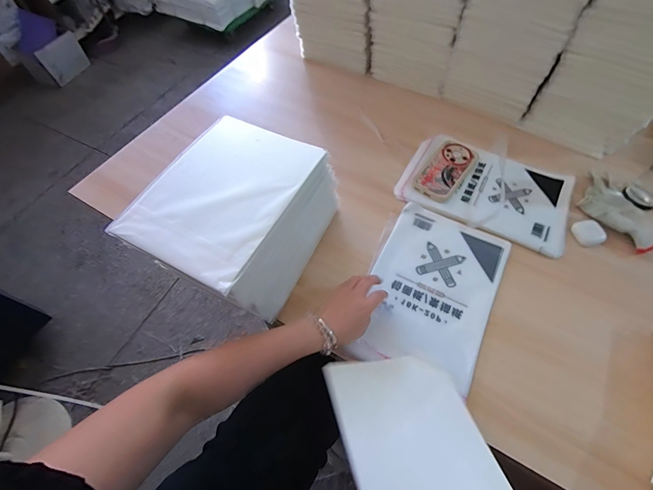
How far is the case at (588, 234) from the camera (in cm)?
60.3
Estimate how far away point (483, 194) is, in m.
0.659
